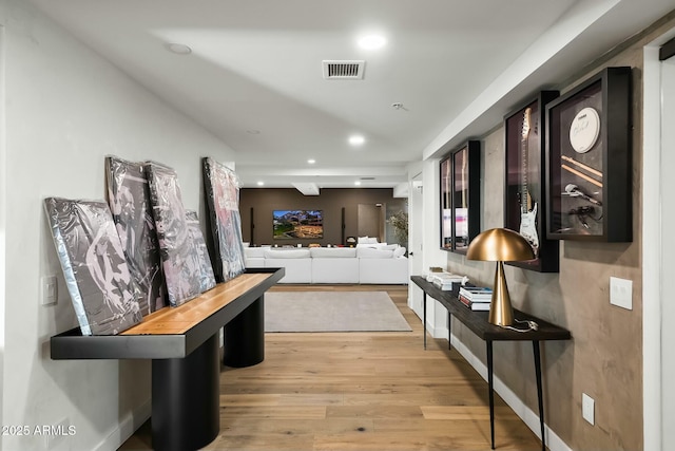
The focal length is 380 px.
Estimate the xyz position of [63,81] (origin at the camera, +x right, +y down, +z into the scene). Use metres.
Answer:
(-1.34, -0.70, 1.86)

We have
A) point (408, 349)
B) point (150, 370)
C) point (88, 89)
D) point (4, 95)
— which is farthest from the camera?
point (408, 349)

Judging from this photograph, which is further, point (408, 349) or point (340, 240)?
point (340, 240)

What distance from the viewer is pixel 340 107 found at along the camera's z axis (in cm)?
311

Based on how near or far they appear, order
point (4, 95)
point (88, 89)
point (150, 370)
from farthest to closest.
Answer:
point (150, 370) > point (88, 89) > point (4, 95)

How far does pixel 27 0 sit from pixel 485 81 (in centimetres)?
251

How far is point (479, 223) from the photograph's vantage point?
11.4 ft

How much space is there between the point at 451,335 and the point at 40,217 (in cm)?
384

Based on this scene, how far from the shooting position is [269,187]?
11.4 m

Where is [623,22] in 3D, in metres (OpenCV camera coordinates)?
(1.17, -0.83, 1.55)

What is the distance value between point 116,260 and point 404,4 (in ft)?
6.13

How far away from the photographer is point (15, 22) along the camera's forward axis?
62.3 inches

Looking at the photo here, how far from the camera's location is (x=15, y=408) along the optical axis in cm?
157

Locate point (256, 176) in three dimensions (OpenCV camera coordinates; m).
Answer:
(-1.52, -0.92, 7.18)

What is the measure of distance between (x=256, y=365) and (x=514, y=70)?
3.20m

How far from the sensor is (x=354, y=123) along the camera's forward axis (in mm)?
3600

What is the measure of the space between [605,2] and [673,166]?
703mm

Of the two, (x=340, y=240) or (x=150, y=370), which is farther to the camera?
(x=340, y=240)

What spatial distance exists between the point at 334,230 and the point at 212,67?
30.8 ft

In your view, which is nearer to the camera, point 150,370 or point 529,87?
point 529,87

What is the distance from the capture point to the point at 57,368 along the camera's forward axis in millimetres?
1783

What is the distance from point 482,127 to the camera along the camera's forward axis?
3160mm

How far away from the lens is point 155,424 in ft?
7.16
